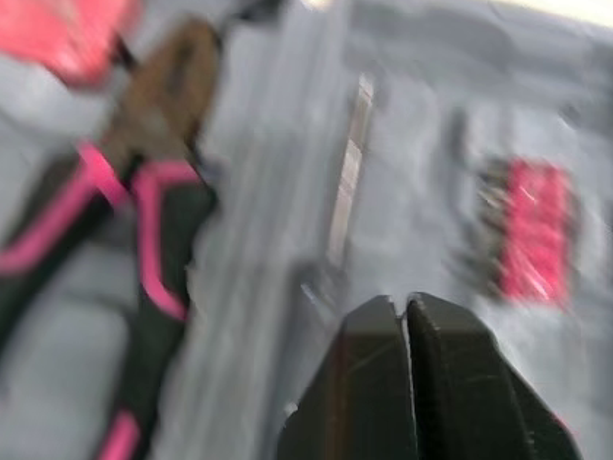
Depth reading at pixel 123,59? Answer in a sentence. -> It's roughly 7.5 inches from the lens.
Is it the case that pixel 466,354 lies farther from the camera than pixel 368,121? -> No.
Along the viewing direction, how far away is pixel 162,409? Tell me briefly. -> Depth: 5.4 inches.
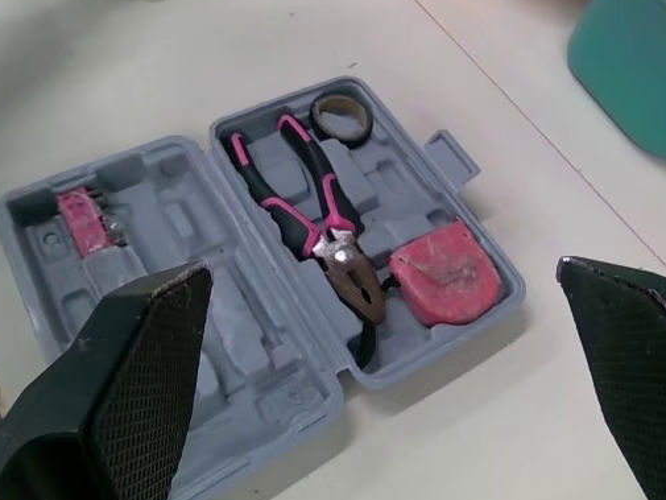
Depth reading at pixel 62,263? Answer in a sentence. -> It's roughly 11.5 inches from the lens.
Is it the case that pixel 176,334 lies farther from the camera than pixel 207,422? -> No.
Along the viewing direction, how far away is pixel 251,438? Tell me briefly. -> Depth: 9.9 inches.
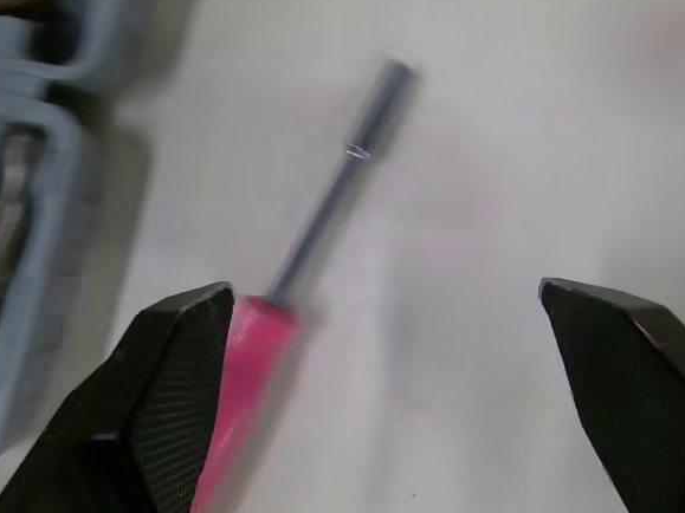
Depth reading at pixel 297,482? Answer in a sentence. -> It's roughly 5.7 inches from the lens.
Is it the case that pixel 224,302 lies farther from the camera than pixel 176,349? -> Yes.
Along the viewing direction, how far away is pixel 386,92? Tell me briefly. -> Depth: 5.7 inches.
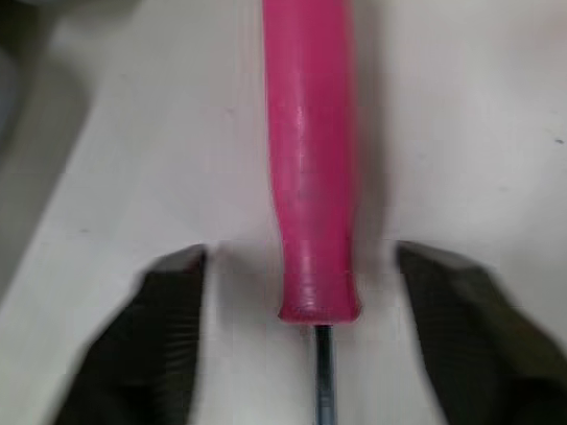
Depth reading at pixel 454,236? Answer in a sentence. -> It's roughly 3.8 inches from the lens.
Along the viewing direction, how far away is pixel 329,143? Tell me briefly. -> Depth: 3.6 inches.
